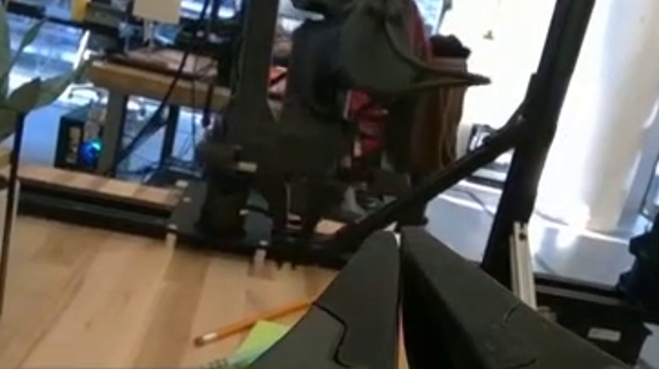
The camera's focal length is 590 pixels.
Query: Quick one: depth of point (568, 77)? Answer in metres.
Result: roughly 0.726 m
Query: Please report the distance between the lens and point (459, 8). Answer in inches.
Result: roughly 168.1 in
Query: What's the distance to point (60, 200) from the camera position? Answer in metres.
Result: roughly 0.731 m
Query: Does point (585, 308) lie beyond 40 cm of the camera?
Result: yes
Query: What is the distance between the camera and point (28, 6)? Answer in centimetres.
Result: roughly 362.4 cm
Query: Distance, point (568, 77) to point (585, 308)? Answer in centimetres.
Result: roughly 33.6 cm
